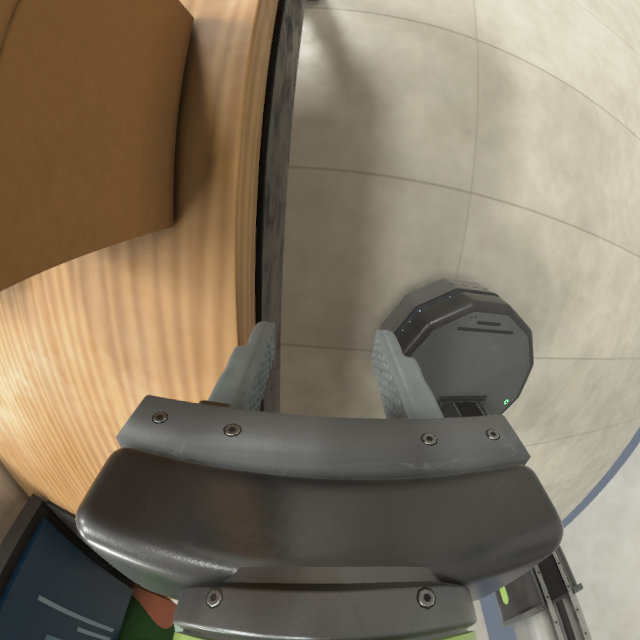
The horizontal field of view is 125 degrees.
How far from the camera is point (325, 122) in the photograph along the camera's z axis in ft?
2.41

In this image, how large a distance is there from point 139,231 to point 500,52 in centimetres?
123.9

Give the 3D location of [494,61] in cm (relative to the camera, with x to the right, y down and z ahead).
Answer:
(60.3, -89.3, 59.3)

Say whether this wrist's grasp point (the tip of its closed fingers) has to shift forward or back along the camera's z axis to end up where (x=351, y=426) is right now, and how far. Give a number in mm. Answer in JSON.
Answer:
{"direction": "back", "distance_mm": 91}

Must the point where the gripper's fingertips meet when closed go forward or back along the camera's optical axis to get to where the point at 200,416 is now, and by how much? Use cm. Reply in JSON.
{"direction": "back", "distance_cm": 9.4}

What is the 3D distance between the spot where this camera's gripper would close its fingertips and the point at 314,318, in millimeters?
831

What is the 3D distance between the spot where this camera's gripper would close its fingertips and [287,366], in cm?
93.2

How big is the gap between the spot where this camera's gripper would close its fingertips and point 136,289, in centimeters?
12.9

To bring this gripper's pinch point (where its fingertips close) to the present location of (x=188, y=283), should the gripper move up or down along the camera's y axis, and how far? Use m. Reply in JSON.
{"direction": "up", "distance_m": 0.035}

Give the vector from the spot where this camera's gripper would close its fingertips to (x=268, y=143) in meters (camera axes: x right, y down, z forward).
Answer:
(-0.039, -0.137, 0.015)

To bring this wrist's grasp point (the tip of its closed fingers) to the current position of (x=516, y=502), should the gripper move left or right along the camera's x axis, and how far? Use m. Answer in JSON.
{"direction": "right", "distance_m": 0.042}

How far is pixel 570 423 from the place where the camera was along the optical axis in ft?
4.13

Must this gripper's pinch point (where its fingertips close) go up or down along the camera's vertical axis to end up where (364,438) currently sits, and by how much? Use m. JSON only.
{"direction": "down", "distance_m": 0.017}

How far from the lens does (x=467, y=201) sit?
818mm

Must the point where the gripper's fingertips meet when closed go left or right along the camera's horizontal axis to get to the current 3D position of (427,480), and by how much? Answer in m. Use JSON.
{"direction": "right", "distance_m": 0.022}

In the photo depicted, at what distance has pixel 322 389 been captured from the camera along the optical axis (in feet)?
3.66

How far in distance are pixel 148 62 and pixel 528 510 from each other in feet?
0.69

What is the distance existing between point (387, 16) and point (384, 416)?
1.52m

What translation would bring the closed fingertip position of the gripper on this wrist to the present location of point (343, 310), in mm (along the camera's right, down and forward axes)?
(77, -44, 817)

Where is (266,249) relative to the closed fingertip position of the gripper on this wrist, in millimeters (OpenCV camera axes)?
(-45, -68, 61)
